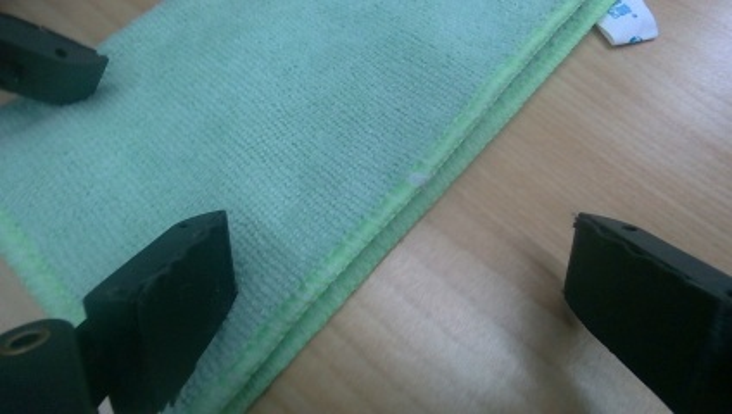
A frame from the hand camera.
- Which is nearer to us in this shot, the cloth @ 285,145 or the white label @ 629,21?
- the cloth
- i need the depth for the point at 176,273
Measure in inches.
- 2.5 in
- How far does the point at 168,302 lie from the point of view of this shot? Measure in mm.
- 62 mm
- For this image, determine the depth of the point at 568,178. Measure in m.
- 0.115 m
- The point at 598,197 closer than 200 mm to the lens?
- yep
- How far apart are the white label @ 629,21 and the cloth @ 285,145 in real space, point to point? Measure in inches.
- 5.5 in
